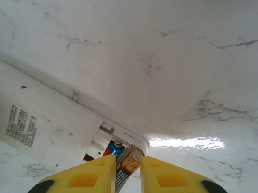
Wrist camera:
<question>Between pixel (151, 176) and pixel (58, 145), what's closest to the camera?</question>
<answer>In the depth comparison of pixel (151, 176) and pixel (58, 145), the closer one is pixel (151, 176).</answer>
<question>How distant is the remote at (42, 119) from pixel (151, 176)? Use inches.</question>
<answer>The remote at (42, 119) lies at a distance from pixel (151, 176) of about 3.1 inches.</answer>
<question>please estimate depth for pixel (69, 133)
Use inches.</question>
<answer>Looking through the camera, pixel (69, 133) is about 4.1 inches away.</answer>
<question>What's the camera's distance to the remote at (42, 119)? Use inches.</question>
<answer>From the lens, the remote at (42, 119) is about 4.2 inches away.</answer>
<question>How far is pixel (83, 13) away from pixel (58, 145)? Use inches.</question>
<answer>Measured in 3D, the distance from pixel (83, 13) to pixel (58, 145) is 3.3 inches.</answer>
